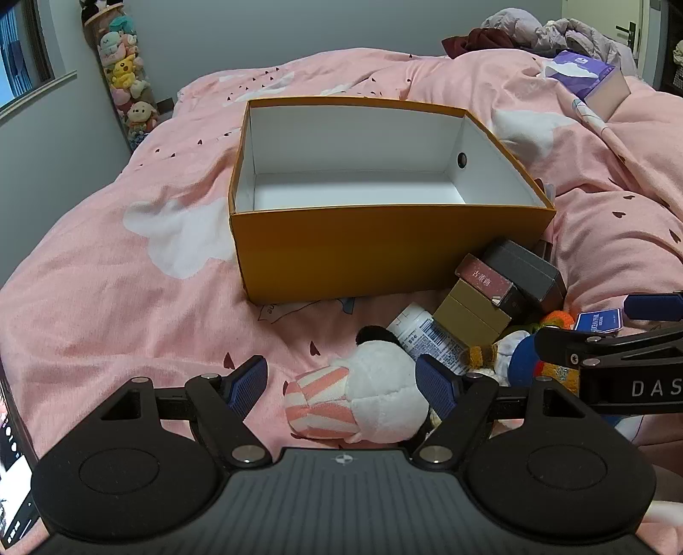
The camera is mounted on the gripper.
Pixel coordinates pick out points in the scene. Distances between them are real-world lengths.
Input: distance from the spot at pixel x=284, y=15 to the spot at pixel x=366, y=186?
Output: 70.2 inches
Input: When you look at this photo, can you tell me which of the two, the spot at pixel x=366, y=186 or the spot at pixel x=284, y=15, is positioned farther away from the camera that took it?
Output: the spot at pixel x=284, y=15
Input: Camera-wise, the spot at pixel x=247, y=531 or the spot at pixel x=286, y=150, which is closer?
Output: the spot at pixel x=247, y=531
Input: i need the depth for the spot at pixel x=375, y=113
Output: 14.1 inches
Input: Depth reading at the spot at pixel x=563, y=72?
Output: 11.7 inches
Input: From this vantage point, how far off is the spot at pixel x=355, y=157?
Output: 16.2 inches
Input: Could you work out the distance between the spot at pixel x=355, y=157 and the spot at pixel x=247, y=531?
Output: 17.0 inches
